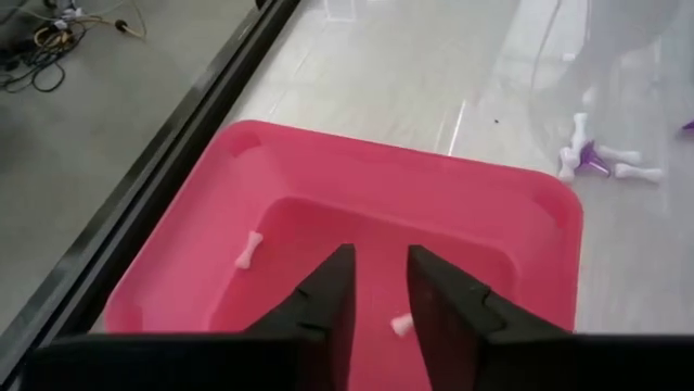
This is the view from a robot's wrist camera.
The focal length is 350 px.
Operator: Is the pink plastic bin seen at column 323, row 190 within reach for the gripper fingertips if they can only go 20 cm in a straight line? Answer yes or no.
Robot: Yes
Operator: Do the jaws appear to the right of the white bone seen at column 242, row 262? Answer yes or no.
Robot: Yes
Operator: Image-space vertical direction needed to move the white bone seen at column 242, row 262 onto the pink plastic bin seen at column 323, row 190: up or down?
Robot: Up
